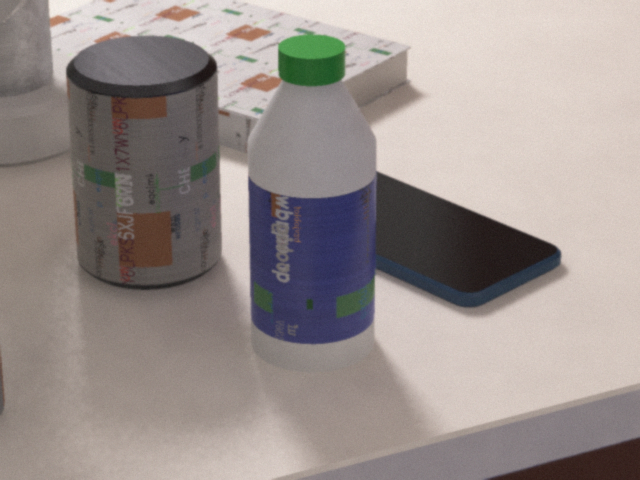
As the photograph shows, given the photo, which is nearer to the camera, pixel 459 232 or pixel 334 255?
pixel 334 255

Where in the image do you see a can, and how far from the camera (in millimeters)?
(145, 161), 997 millimeters

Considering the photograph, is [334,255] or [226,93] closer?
[334,255]

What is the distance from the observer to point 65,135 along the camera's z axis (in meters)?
1.17

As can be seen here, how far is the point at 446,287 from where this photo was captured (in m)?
1.02

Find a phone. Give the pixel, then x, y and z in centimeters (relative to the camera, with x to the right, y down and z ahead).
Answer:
[453, 246], at (6.8, 0.3, 105.7)

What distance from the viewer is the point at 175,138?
99.7cm

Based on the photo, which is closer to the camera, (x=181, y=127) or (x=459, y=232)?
(x=181, y=127)

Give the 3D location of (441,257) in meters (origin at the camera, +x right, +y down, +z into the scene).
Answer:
(0.061, 0.009, 1.046)

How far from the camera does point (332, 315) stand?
948mm

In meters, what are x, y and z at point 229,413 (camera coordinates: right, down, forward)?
(-0.041, 0.078, 0.928)

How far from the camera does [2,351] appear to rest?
978 mm

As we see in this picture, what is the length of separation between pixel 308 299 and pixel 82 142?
0.15 metres

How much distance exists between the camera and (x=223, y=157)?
117.7cm

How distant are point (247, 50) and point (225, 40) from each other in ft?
0.07

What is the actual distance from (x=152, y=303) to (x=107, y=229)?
43 millimetres

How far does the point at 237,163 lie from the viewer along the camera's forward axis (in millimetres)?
1169

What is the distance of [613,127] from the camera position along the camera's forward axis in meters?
1.21

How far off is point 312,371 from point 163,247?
111mm
